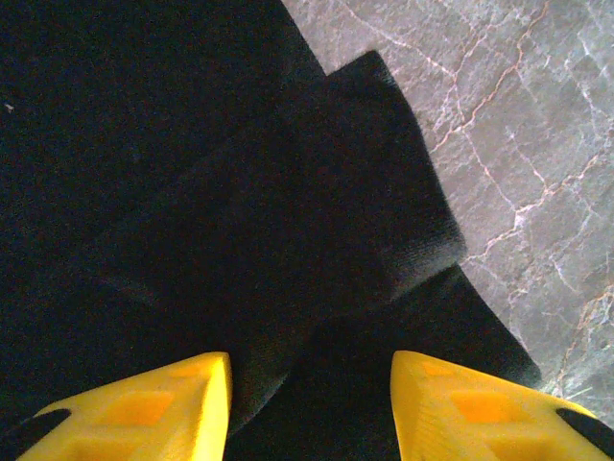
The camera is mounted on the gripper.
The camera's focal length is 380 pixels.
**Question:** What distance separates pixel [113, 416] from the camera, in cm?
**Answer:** 6.7

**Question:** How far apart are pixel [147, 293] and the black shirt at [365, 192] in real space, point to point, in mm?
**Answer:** 57

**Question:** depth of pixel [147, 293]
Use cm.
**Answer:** 8.8

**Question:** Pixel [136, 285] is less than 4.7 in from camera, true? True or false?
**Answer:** true

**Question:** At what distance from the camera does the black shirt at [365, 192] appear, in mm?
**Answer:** 92

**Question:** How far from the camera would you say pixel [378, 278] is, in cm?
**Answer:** 9.4

